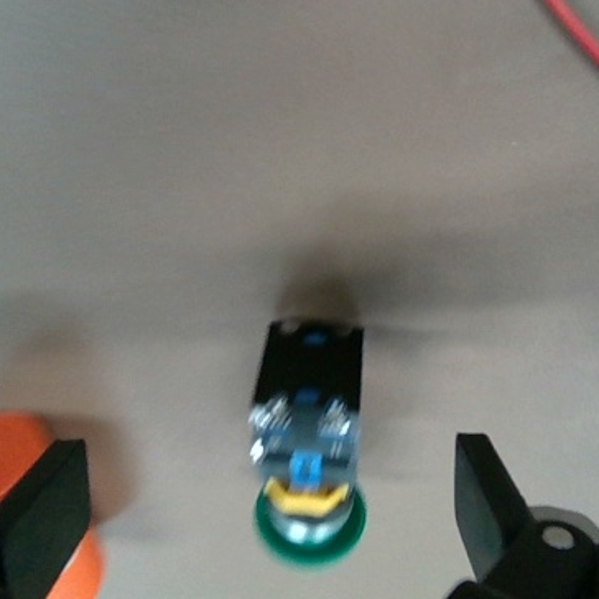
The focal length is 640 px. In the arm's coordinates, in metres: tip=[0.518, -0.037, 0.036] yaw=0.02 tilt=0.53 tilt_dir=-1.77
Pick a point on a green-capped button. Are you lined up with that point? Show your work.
Green-capped button: pixel (310, 443)
Spot straight below the gripper: (279, 424)
Error right in the picture ≈ 0.009 m
Error up in the picture ≈ -0.005 m
Picture right, in the arm's axes = (cos(yaw), sin(yaw)) = (cos(0.02), sin(0.02)) = (1.000, 0.020)
Picture up, in the arm's axes = (-sin(yaw), cos(yaw)) = (-0.020, 1.000)
Move = error right · picture right + error up · picture up = 0.009 · (1.000, 0.020) + (-0.005) · (-0.020, 1.000) = (0.009, -0.005) m
New position = tip + move = (0.518, -0.037) + (0.009, -0.005) = (0.527, -0.042) m
Distance to move = √(0.009² + (-0.005)²) = 0.010 m
Lined up (within 0.02 m)? 0.010 < 0.02, so yes
